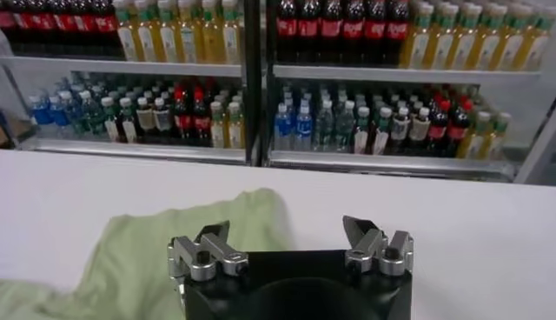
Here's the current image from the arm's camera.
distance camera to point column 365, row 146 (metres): 1.14
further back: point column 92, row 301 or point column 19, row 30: point column 19, row 30
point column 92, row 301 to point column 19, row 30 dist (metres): 1.26
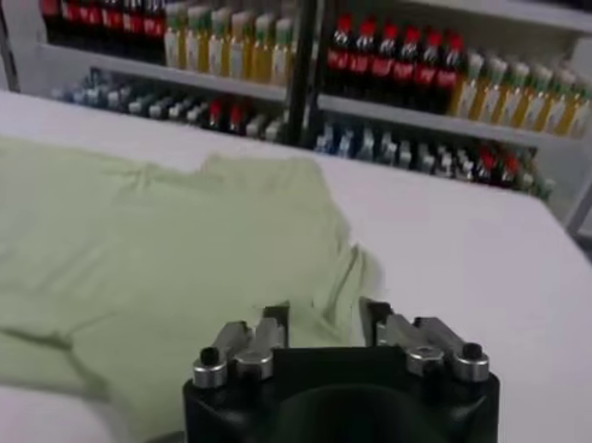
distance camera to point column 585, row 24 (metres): 1.14
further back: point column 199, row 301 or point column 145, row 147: point column 145, row 147
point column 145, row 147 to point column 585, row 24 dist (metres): 1.29
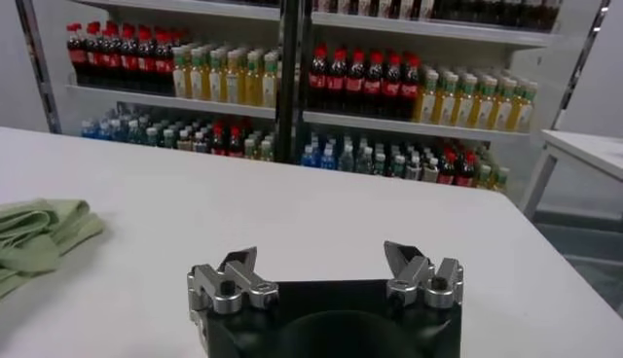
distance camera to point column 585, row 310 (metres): 0.34
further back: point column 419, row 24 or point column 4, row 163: point column 419, row 24
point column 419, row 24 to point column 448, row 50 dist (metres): 0.40
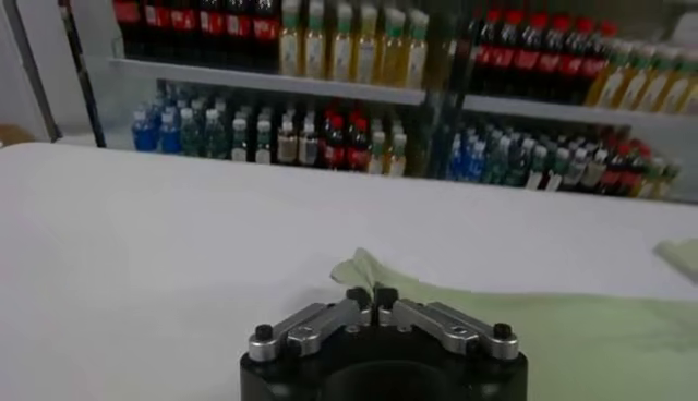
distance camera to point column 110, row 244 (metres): 0.27
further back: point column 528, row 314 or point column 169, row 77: point column 169, row 77
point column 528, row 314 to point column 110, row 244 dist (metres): 0.32
